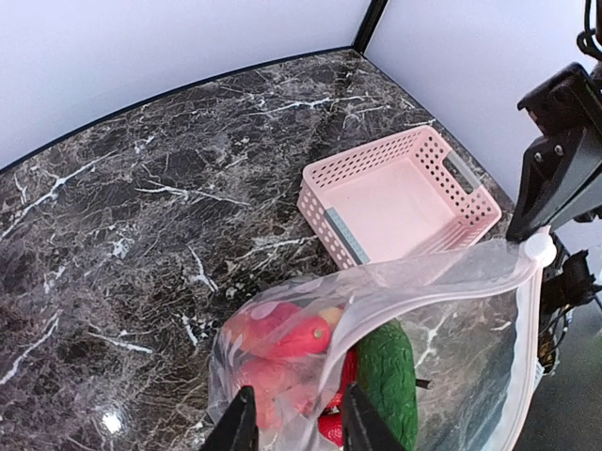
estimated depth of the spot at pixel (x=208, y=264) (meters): 0.40
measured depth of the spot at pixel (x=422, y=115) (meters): 0.69
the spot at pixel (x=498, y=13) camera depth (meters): 0.49
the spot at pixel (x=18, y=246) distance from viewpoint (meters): 0.34
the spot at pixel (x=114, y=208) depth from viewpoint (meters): 0.41
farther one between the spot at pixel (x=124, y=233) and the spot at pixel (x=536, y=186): spot at pixel (x=124, y=233)
